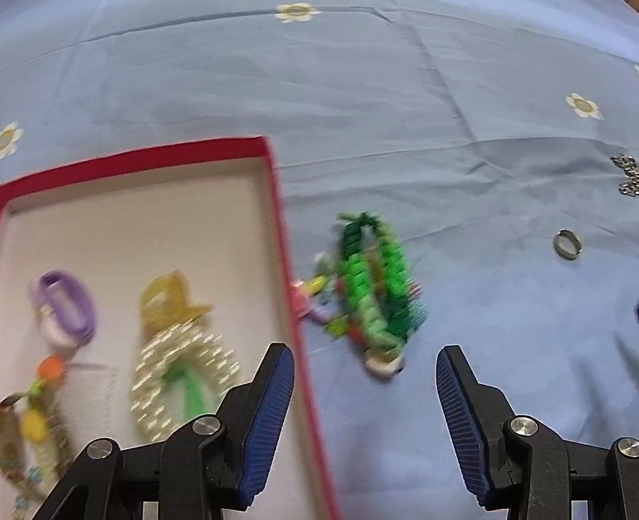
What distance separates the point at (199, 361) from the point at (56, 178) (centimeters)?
about 16.9 cm
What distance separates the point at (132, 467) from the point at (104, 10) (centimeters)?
about 50.5 cm
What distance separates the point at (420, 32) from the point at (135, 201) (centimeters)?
about 32.4 cm
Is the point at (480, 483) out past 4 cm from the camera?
yes
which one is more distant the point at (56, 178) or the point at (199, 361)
the point at (56, 178)
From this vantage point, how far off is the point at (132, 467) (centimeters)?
about 7.0 cm
